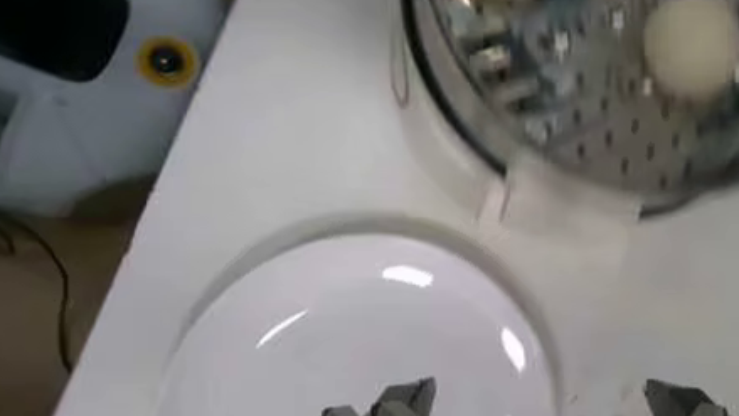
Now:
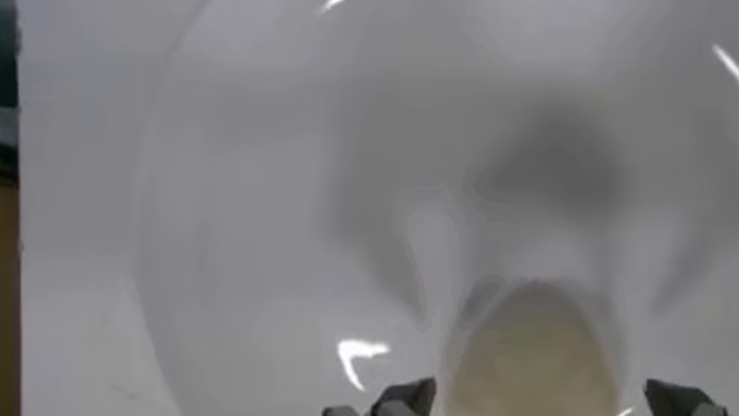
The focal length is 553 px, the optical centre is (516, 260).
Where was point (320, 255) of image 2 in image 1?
[261, 409]
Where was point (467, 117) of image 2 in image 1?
[368, 351]
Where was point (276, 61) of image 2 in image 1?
[275, 302]
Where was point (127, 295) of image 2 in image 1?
[132, 406]
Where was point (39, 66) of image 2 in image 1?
[134, 264]
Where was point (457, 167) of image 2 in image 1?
[355, 377]
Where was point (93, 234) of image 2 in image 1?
[126, 365]
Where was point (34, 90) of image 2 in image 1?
[125, 276]
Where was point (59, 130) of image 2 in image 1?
[131, 301]
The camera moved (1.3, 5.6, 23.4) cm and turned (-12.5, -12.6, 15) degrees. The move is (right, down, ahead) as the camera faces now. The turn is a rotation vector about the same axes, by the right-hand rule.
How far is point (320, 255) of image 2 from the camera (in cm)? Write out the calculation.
Same point in image 1: (261, 409)
Lens distortion: small
With the camera's turn undone = (261, 409) rotated by (12.5, 12.6, -15) degrees = (430, 320)
Disparity in x = 430 - 320 = 110 px
Pixels from centre = 430 - 516 = -86 px
Depth = (focal length × move right - pixels from centre × move ahead) / disparity = (553 × 1.3 - (-86) × 23.4) / 110 = (718.9 - (-2012.4)) / 110 = 2731.3 / 110 = 24.8 cm
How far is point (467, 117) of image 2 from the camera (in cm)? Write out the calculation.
Same point in image 1: (368, 351)
Lens distortion: small
With the camera's turn undone = (368, 351) rotated by (12.5, 12.6, -15) degrees = (505, 248)
Disparity in y = 248 - 117 = 131 px
Pixels from centre = 248 - 260 = -12 px
Depth = (focal length × move down - pixels from centre × move ahead) / disparity = (553 × 5.6 - (-12) × 23.4) / 131 = (3096.8 - (-280.8)) / 131 = 3377.6 / 131 = 25.8 cm
